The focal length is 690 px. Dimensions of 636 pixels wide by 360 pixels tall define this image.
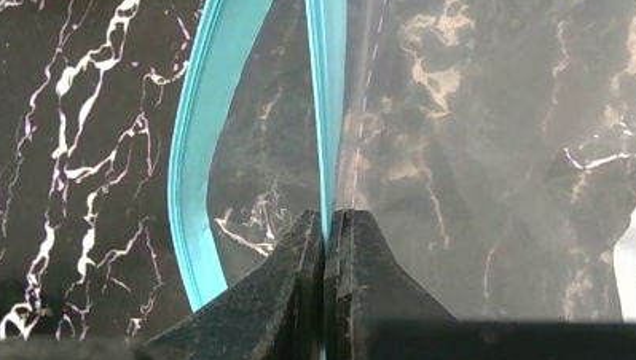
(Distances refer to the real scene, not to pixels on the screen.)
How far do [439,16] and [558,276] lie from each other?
0.498 ft

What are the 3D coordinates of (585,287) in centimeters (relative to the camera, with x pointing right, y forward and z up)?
(13.1, 33.0, -5.2)

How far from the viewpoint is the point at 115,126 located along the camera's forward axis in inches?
17.97

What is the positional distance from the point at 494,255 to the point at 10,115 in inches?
13.68

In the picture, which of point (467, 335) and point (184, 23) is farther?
point (184, 23)

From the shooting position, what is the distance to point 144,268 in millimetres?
436

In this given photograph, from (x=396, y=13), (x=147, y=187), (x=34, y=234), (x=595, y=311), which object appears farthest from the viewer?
(x=34, y=234)

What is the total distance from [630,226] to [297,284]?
26.5cm

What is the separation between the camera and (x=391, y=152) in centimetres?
37.8

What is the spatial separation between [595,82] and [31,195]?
366 mm

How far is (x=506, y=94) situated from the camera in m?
0.35

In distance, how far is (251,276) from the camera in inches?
4.25

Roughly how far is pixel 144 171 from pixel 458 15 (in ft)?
0.71

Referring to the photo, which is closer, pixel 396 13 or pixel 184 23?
pixel 396 13

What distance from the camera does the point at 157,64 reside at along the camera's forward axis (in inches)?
17.63

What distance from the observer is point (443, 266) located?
0.36 meters

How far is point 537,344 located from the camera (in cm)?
3.4

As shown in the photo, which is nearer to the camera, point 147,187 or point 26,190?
point 147,187

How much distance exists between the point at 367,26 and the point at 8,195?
0.905 ft

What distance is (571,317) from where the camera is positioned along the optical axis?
33.2 cm

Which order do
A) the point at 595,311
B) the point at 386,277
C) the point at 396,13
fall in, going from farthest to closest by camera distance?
the point at 396,13 > the point at 595,311 > the point at 386,277

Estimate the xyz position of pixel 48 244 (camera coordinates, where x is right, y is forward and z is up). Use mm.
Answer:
(-176, 469, -42)

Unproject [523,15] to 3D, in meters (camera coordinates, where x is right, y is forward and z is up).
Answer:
(0.109, 0.354, 0.087)
